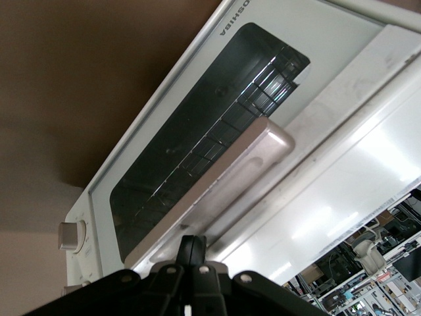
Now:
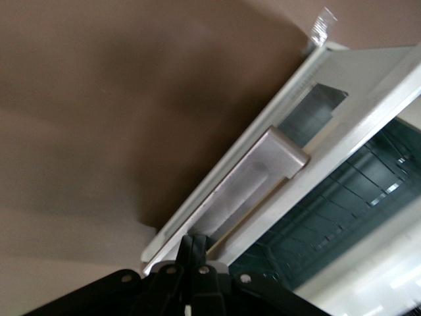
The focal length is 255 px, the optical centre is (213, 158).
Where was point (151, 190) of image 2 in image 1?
[69, 145]
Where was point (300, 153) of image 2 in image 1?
moved
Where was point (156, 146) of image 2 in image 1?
[67, 92]
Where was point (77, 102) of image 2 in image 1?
out of view
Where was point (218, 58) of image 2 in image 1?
out of view
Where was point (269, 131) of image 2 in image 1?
moved
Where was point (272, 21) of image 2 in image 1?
out of view
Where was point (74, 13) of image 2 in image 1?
out of view
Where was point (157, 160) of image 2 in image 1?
[70, 109]
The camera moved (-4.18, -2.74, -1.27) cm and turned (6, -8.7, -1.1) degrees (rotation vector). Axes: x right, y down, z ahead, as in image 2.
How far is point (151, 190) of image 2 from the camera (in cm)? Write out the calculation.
Same point in image 1: (69, 145)
Lens distortion: small
Corrected for the turn = (69, 145) rotated by (-6, 8.7, 1.1) degrees = (116, 170)
Shift in x = 116 - 151 = -35 px
Pixels from centre = 116 - 213 = -97 px
Depth = (focal length * move right - pixels from centre * move ahead) / shift = (255 * (-4.18) - (-97) * (-1.27)) / (-35) = (-1065.9 - 123.19) / (-35) = -1189.09 / (-35) = 34.0 cm
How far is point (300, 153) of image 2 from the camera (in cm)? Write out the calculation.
Same point in image 1: it moved, so can't triangulate
Depth by eye: about 17.0 cm
